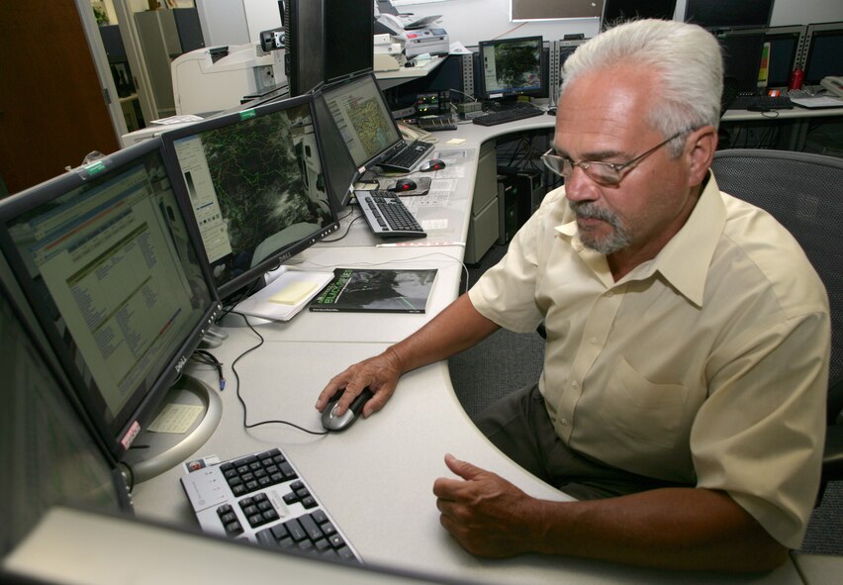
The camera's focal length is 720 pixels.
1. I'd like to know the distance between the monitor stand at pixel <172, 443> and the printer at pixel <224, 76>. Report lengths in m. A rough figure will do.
1.46m.
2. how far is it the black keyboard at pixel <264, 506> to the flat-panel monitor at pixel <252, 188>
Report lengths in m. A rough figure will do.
0.57m.
